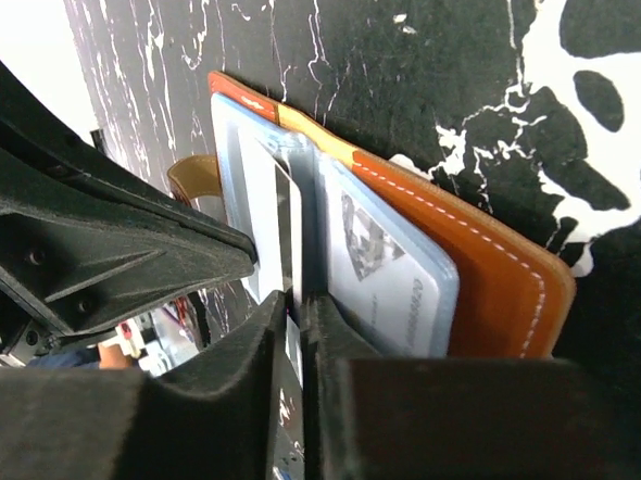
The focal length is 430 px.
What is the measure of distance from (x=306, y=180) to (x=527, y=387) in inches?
3.79

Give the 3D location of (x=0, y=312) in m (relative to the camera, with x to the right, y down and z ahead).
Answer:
(-0.122, 0.028, 0.160)

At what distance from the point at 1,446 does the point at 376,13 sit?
0.314 feet

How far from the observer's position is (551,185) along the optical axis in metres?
0.07

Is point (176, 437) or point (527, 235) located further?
point (527, 235)

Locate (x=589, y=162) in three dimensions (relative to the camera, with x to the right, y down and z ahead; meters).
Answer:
(0.041, -0.012, 0.065)

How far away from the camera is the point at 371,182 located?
0.10m

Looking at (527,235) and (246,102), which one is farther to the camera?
(246,102)

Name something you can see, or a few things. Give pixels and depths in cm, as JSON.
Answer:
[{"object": "printed silver-grey card", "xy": [382, 274], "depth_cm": 9.8}]

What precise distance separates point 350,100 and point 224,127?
2.79 inches

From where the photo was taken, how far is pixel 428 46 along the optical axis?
3.29 inches

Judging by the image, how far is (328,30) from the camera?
0.11 metres

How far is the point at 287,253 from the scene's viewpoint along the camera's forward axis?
0.14 meters

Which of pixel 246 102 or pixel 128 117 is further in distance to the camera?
pixel 128 117

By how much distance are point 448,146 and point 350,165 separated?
27mm

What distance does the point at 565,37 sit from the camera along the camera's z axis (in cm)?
6.3

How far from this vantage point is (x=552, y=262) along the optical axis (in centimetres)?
6.9

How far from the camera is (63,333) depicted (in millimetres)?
176
